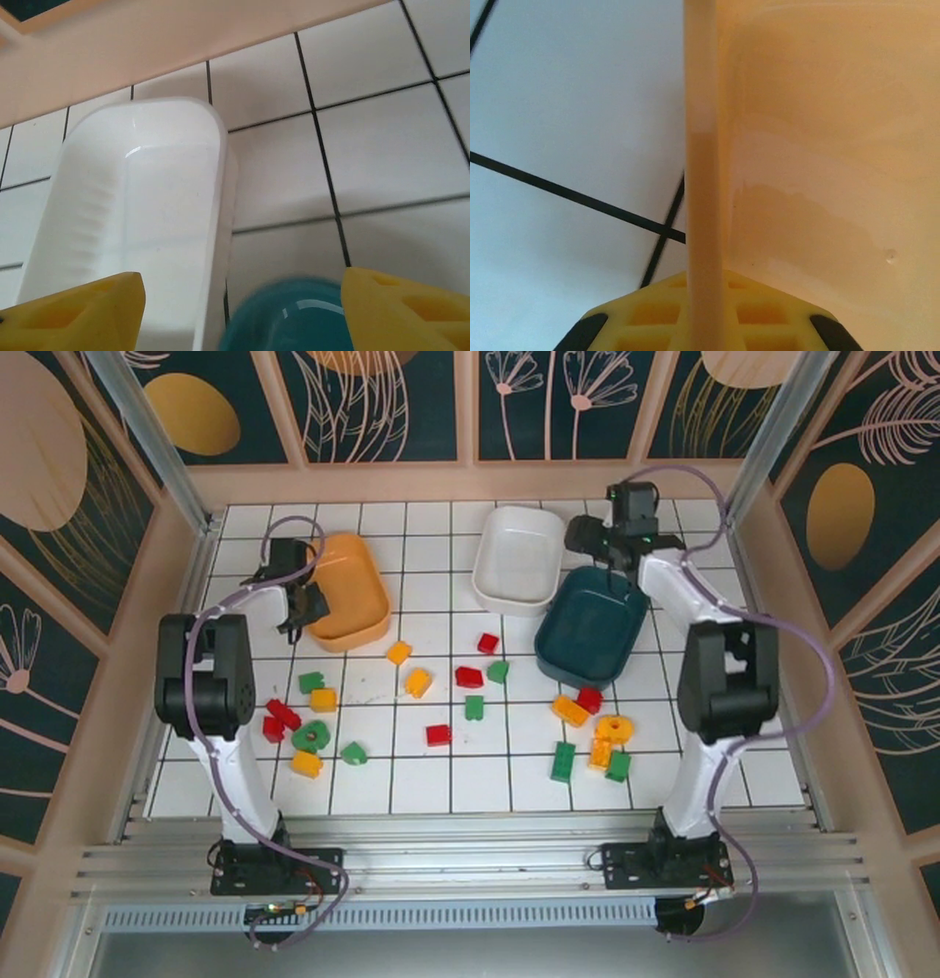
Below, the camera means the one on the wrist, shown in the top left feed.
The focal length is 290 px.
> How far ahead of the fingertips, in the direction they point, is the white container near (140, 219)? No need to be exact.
Still 0.17 metres.
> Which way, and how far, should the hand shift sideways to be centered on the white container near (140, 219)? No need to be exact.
I'd say 0.10 metres to the left.
